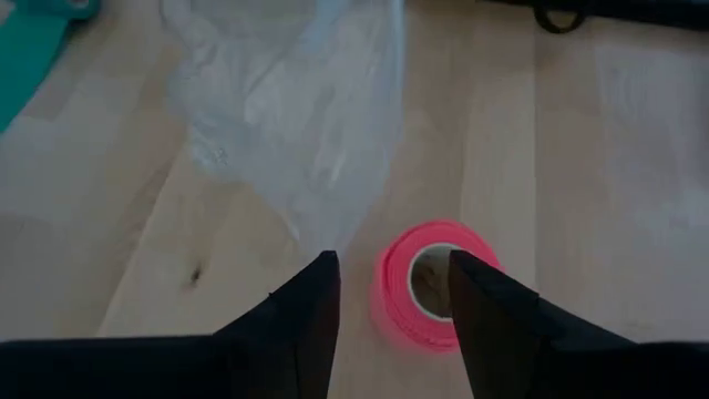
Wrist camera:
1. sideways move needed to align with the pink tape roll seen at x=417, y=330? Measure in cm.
I'd say 1.1 centimetres to the right.
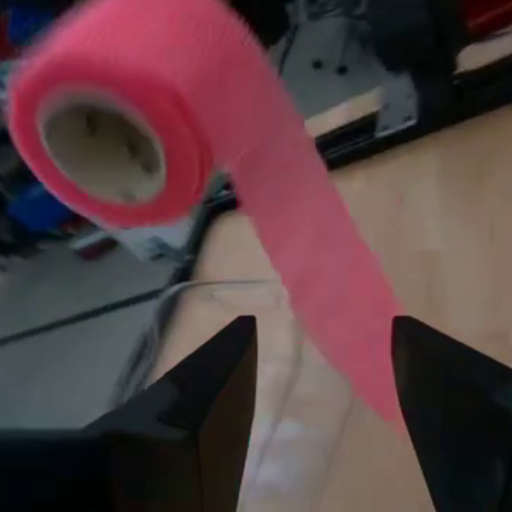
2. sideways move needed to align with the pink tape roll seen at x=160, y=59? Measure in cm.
I'd say 3.6 centimetres to the left.
